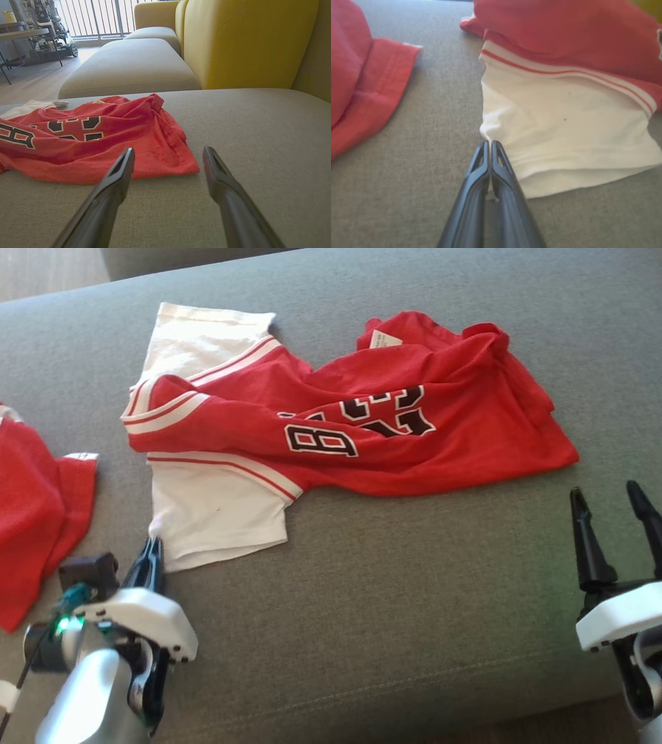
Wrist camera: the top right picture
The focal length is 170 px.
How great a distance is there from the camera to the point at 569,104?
13.4 centimetres

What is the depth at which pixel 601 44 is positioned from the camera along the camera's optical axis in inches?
5.16

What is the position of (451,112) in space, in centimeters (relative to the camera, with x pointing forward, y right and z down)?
(12.0, -3.3, -0.8)

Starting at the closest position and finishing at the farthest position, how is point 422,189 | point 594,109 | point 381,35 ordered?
point 422,189 → point 594,109 → point 381,35

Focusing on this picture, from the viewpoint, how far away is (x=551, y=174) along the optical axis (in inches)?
4.17

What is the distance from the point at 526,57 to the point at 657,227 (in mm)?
149

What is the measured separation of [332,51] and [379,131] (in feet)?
0.168

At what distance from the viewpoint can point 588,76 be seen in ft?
0.455

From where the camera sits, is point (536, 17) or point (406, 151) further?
point (536, 17)

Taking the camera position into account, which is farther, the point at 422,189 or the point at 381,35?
the point at 381,35

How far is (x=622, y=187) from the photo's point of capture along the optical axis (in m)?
0.113

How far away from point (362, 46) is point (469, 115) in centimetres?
9.0

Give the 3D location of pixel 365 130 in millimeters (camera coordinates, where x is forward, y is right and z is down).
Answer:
(95, -78, 4)

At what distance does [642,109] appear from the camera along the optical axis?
0.133 metres

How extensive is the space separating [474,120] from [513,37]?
70 mm

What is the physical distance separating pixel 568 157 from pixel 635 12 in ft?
0.404

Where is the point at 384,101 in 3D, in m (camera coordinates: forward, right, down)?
(0.106, -0.073, -0.015)

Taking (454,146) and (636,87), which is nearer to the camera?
(454,146)

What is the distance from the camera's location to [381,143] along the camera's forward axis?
0.099 metres

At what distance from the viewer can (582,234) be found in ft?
0.311

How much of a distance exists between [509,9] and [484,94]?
0.206 feet

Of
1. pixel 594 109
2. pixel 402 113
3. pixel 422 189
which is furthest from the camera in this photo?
pixel 594 109

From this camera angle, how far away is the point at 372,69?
0.363 feet
